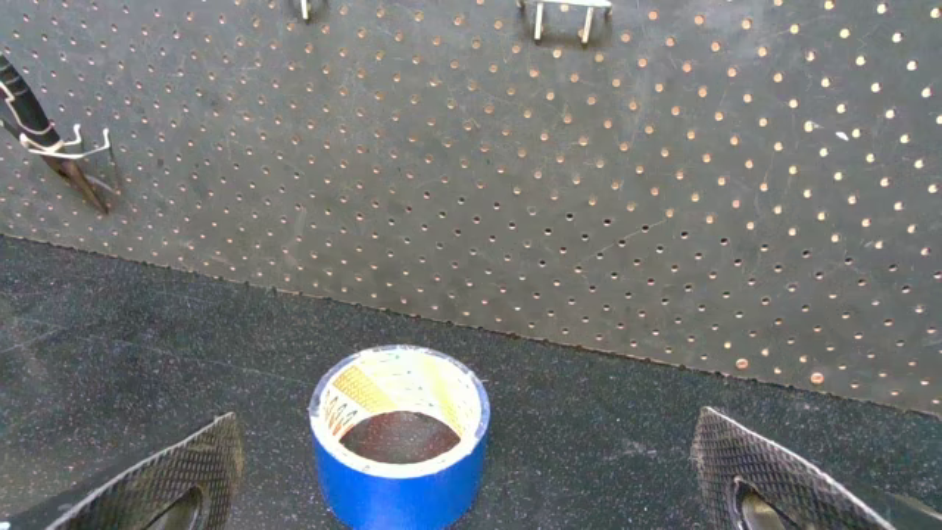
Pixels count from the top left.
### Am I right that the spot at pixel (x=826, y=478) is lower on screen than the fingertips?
yes

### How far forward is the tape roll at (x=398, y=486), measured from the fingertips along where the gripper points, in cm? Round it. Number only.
6

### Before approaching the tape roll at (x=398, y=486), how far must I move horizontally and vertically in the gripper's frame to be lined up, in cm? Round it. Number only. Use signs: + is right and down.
[-3, 11]

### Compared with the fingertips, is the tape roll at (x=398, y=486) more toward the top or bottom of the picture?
bottom

